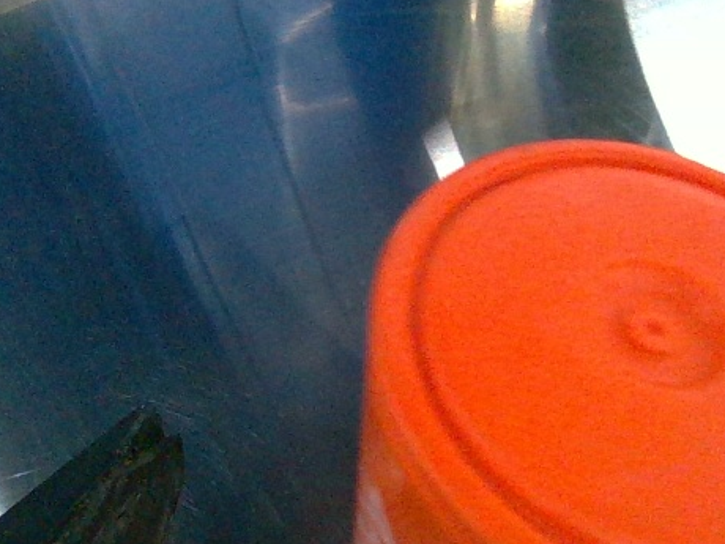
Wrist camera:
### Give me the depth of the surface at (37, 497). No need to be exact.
The depth is 7 cm.

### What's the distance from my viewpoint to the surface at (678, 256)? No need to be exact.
I'd say 6 cm.

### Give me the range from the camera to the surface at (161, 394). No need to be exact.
Roughly 14 cm from the viewpoint.

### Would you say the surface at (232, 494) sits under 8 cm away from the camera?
No

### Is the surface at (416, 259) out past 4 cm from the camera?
Yes

